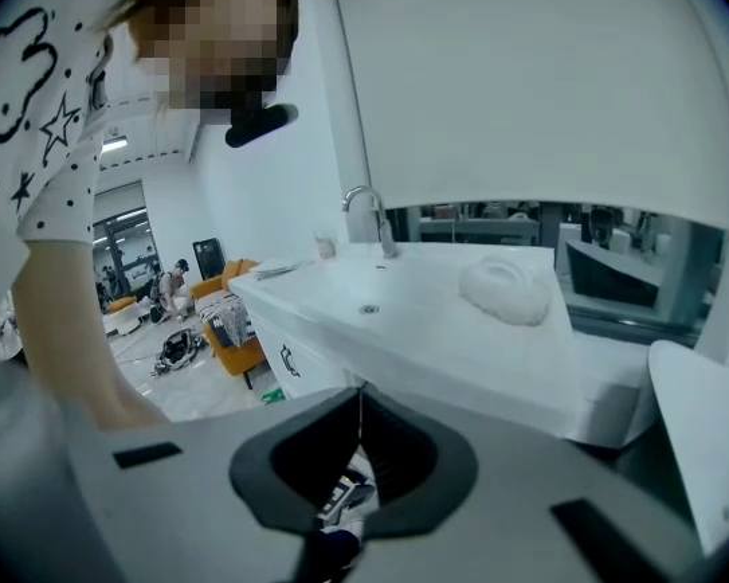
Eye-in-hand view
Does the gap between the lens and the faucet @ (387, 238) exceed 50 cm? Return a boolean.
True
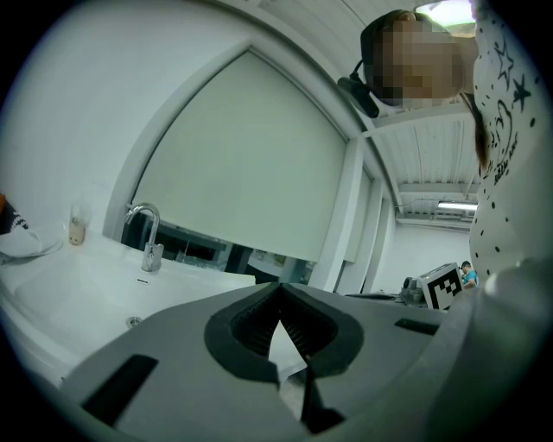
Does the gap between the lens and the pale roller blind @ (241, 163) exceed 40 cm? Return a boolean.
True
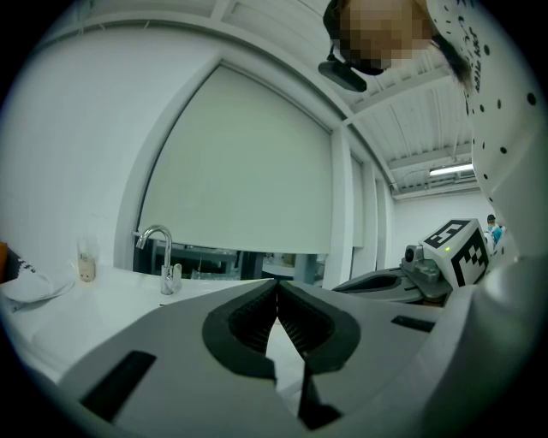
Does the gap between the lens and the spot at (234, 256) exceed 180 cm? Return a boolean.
False
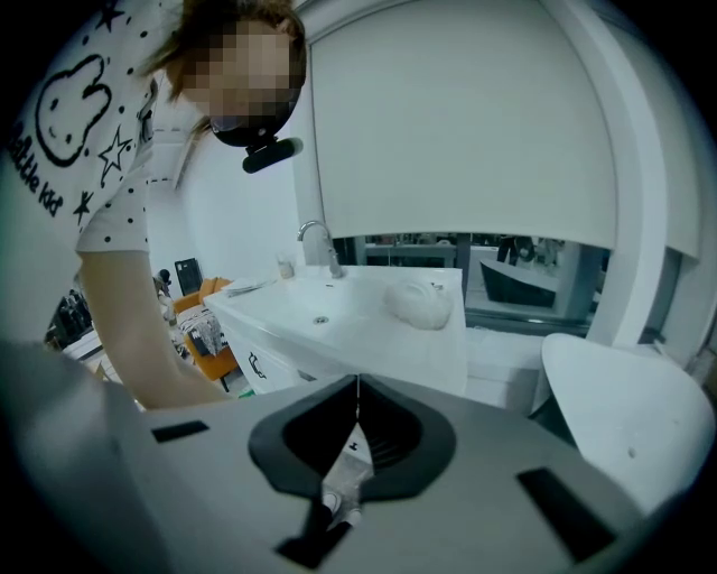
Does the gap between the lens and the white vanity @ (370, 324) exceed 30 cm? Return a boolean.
True
